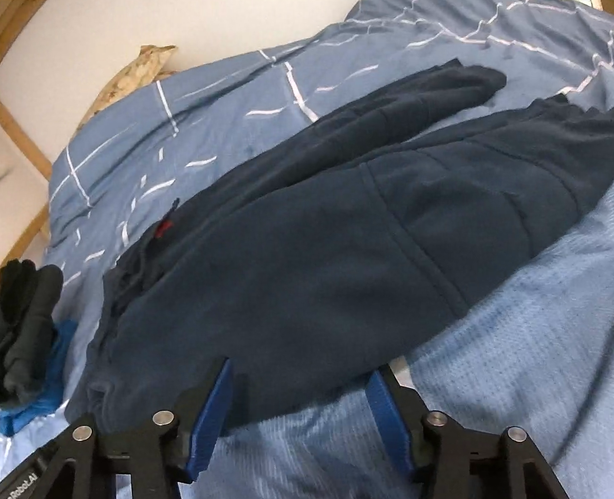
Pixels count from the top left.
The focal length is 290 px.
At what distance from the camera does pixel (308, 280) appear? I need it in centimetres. About 13.8cm from the camera.
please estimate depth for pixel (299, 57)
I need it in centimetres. Approximately 52.5cm.
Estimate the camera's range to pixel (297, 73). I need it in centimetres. Around 45.9cm.
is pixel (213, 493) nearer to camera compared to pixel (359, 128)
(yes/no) Yes.
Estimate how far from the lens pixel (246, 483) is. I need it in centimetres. I'd estimate 9.1cm.
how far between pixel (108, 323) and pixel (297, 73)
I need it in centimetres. Straight line: 48.2cm.
